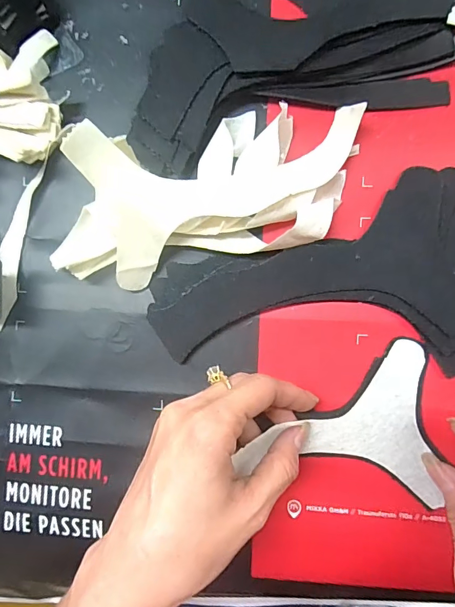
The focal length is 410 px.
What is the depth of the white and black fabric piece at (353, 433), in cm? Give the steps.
Endpoints: (236, 453), (430, 451)
Actual size ≈ 11.2 cm
Size in pixels = √((430 - 236)² + (453 - 451)²) = 194 px
Depth = focal length · actual size / size in pixels = 410 · 11.2 / 194 = 23.7 cm
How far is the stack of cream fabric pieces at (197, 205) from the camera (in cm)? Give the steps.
Endpoints: (60, 146), (361, 122)
Actual size ≈ 17.4 cm
Size in pixels = √((361 - 60)² + (146 - 122)²) = 302 px
Depth = focal length · actual size / size in pixels = 410 · 17.4 / 302 = 23.6 cm
